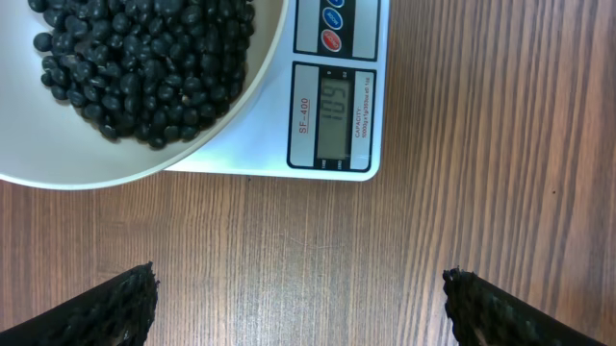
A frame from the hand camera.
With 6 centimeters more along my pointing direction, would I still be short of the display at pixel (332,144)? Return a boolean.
True
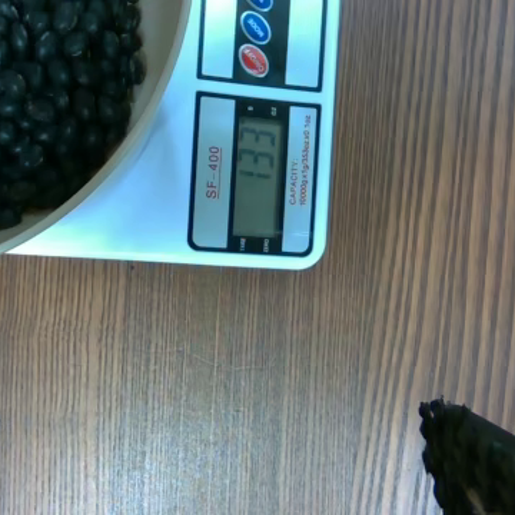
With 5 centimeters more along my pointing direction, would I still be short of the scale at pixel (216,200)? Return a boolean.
True
